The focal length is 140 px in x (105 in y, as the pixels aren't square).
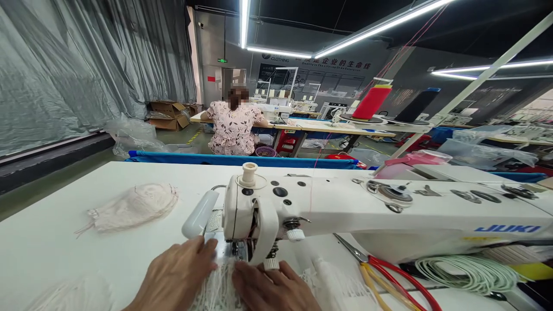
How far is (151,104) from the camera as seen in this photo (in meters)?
2.055

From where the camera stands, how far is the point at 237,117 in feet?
2.939

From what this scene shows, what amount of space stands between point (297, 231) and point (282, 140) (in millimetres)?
2105

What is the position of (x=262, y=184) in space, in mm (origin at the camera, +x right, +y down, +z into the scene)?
(-17, 46, 161)

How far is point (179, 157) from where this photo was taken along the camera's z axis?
1.765ft

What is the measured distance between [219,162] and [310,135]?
1.786m

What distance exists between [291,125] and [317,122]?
0.424 metres

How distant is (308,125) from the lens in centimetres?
157.1

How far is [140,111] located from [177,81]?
5.849 feet

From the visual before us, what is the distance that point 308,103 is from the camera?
9.632ft

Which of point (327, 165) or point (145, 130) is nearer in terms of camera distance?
point (327, 165)

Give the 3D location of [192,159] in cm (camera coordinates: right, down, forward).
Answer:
(-37.7, 2.2, 55.1)

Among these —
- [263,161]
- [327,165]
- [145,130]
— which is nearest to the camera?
[263,161]

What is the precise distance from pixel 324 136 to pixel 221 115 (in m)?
1.742

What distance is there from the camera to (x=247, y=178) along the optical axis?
5.80 inches

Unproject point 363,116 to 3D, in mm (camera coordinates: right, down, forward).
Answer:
(236, -144, 425)

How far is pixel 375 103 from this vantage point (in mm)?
398

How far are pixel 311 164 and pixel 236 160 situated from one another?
14.84 inches

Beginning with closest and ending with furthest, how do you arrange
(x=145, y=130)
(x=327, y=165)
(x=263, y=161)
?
(x=263, y=161)
(x=327, y=165)
(x=145, y=130)

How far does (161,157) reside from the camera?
0.520 m

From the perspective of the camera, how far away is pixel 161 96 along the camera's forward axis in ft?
8.120
